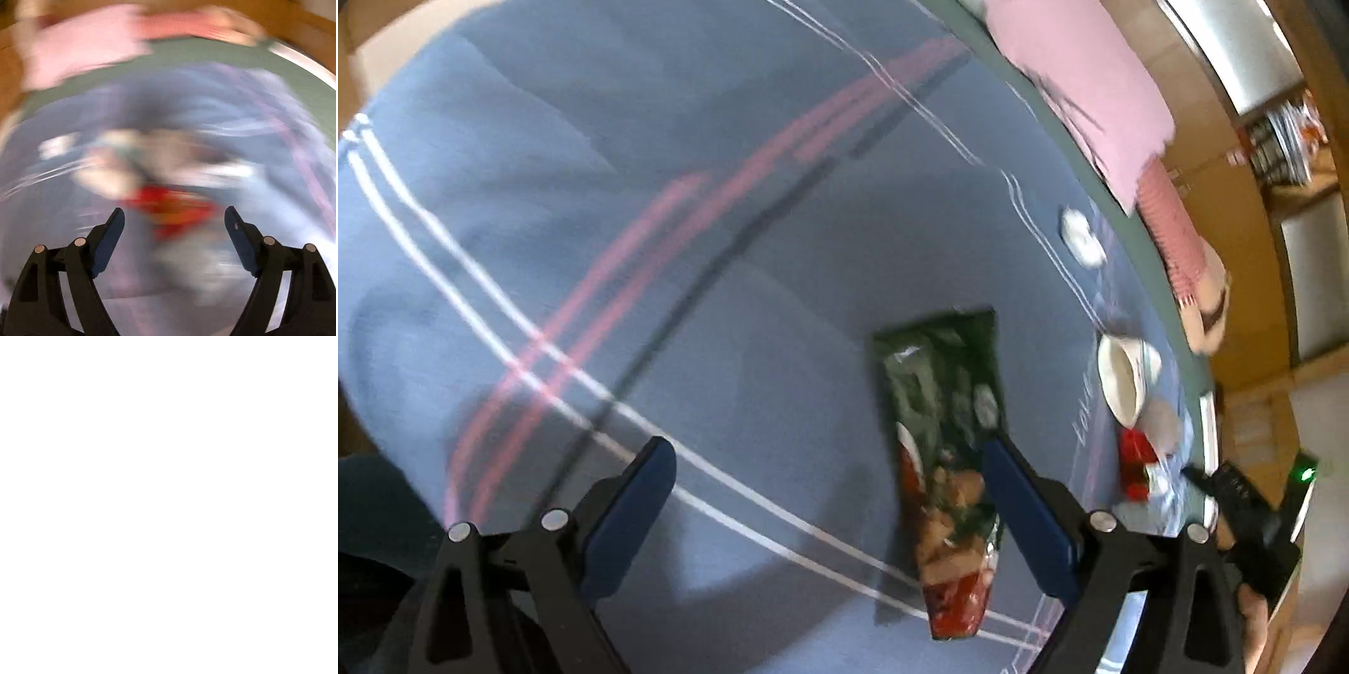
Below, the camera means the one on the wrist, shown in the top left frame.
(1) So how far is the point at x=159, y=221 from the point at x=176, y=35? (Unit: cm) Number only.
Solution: 78.3
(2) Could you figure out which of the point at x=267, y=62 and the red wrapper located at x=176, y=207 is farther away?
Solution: point at x=267, y=62
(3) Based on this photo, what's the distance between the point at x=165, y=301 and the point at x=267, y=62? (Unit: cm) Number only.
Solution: 76.1
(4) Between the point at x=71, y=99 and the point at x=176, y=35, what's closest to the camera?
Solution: point at x=71, y=99
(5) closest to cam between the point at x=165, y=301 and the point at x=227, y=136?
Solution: point at x=165, y=301
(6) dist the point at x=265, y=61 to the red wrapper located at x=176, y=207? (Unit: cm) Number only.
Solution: 64.3
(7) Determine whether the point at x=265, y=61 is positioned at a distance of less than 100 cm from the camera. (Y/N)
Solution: Y.
